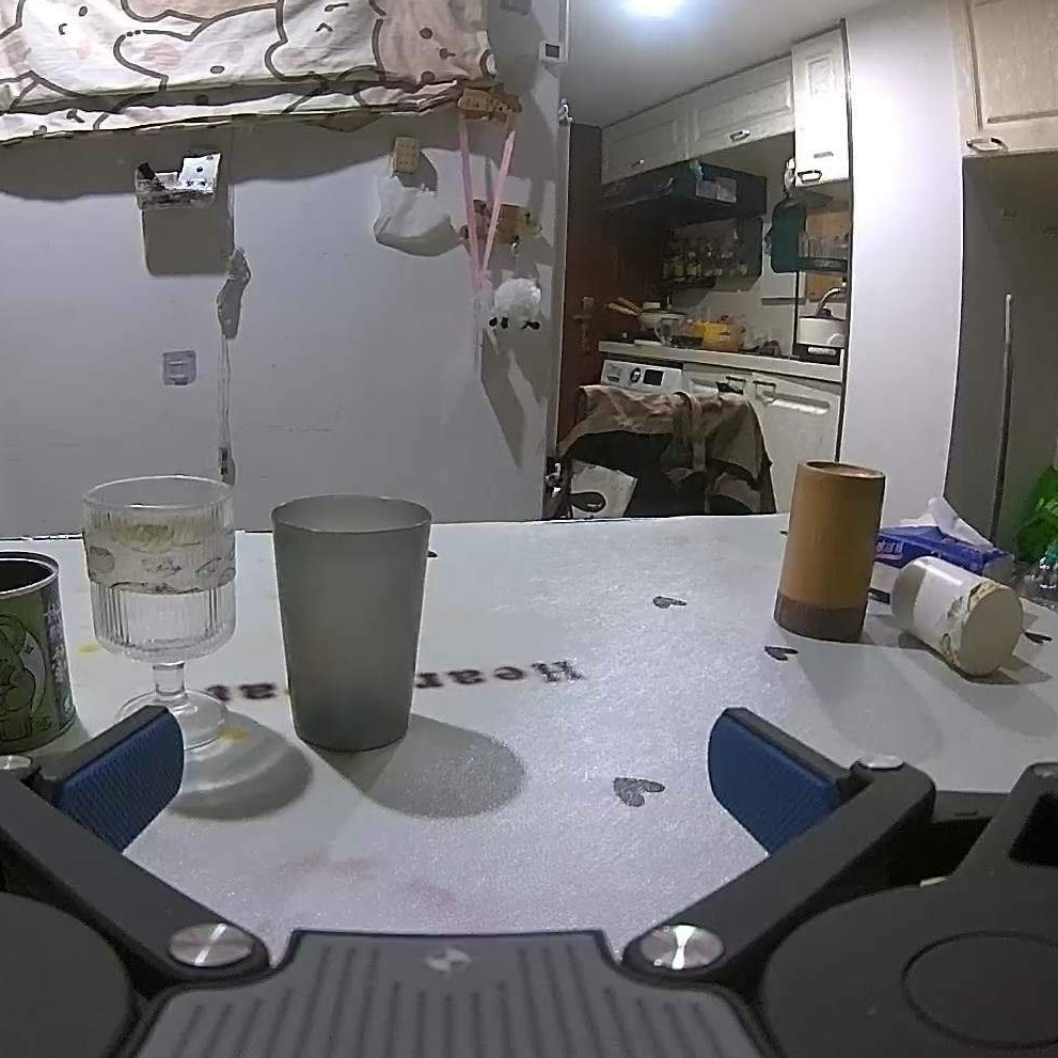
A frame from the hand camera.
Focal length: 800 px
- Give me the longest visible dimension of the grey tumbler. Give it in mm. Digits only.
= 126
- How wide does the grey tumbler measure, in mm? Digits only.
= 65
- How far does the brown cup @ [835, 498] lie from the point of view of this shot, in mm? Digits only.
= 501
